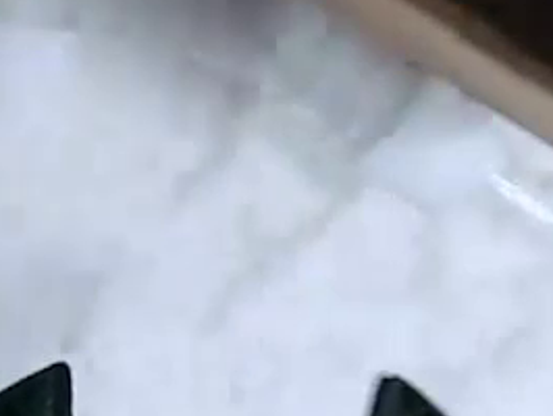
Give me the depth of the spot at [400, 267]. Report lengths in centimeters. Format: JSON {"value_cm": 17.7}
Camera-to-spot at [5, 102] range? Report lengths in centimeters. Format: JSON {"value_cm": 15.9}
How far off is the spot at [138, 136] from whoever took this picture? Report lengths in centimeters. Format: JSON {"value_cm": 16.4}
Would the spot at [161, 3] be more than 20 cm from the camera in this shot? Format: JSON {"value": false}
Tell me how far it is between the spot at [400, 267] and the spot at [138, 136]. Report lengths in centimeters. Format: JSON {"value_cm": 5.4}
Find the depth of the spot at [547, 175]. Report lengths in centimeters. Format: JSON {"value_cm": 17.2}
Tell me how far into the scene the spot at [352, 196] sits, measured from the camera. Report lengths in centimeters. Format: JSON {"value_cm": 17.1}
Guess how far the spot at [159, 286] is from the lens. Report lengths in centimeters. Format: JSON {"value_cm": 17.4}
